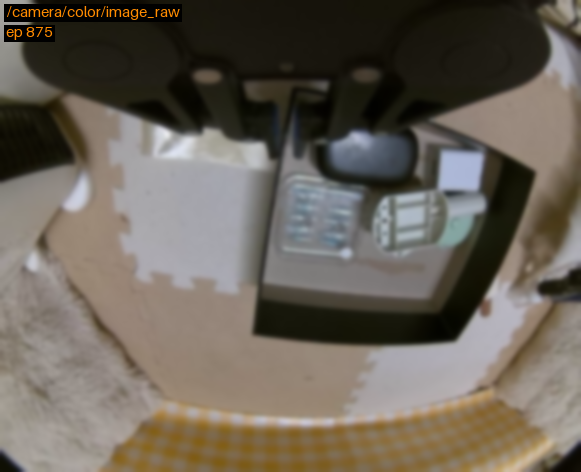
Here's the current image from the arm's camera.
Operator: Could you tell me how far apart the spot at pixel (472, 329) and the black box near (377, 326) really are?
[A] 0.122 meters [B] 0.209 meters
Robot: B
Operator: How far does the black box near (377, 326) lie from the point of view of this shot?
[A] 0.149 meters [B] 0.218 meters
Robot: B
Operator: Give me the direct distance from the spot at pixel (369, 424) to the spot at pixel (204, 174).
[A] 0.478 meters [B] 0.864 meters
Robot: A
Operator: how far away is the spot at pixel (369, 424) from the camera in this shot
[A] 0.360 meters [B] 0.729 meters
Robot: A
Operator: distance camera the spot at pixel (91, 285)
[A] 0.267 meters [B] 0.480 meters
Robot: A
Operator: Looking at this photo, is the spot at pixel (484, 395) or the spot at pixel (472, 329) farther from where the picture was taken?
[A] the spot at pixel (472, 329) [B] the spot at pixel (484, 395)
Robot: B
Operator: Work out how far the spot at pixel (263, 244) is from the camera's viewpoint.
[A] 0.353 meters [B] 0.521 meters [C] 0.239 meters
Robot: C
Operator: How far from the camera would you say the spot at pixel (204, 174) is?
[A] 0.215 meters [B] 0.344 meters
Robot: A
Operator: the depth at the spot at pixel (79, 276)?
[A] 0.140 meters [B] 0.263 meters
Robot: B
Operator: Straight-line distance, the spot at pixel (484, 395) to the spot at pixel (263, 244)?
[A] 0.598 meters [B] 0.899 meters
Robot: A
